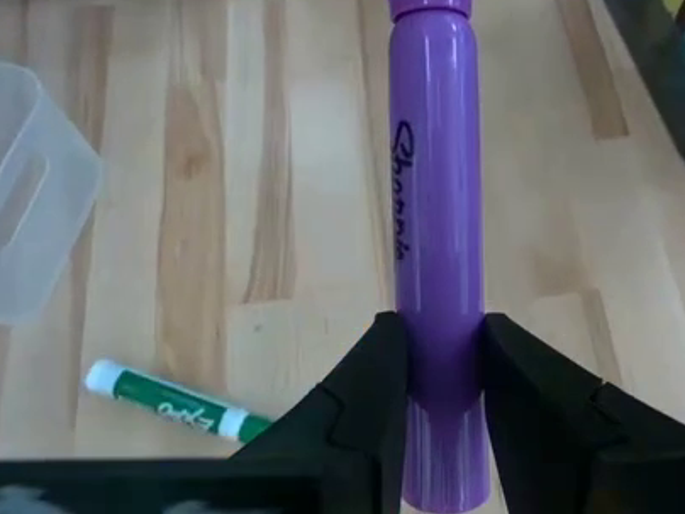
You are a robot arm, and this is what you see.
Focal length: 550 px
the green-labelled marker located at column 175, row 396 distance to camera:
31 centimetres
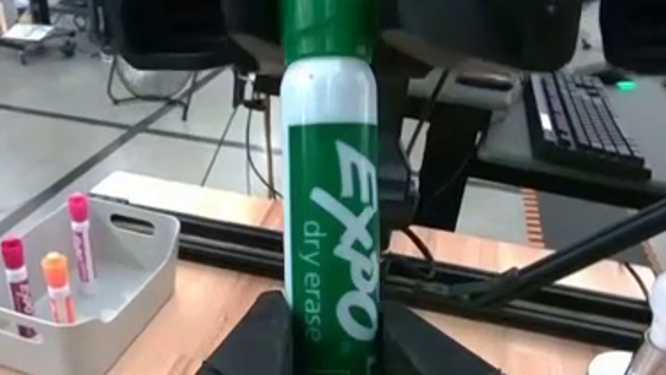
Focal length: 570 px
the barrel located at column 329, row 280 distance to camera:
9 centimetres
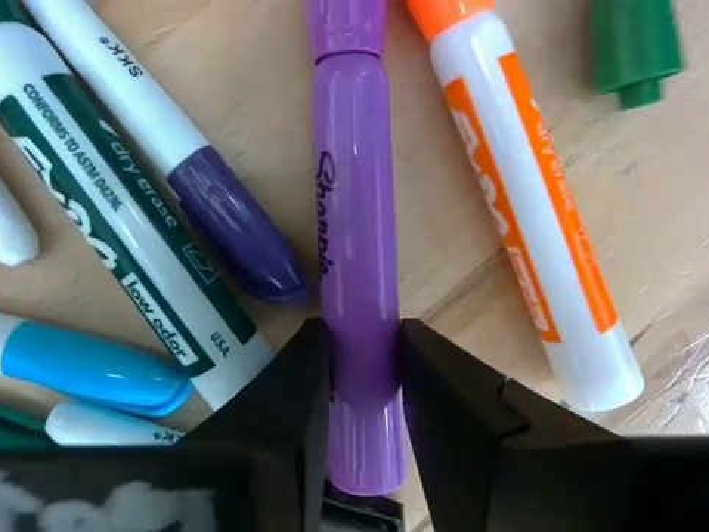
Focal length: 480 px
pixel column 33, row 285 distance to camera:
10 centimetres
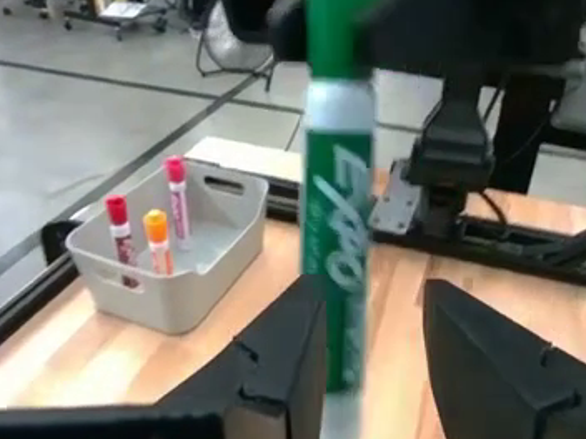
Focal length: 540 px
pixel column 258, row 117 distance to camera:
306 centimetres
